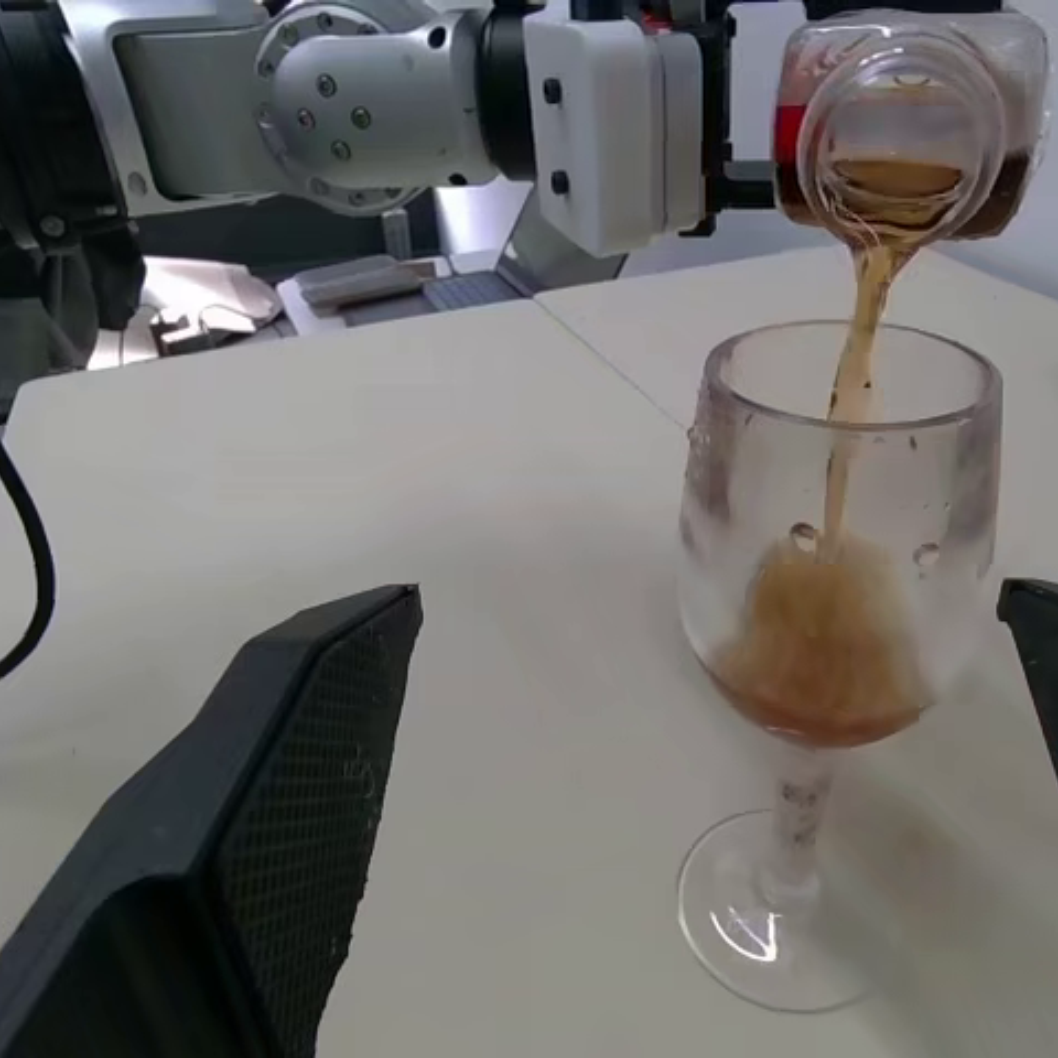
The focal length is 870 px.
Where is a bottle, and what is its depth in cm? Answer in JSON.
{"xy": [909, 111], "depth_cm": 17.0}
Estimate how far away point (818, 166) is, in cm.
18.1
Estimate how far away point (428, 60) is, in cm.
23.5
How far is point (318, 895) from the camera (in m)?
0.070
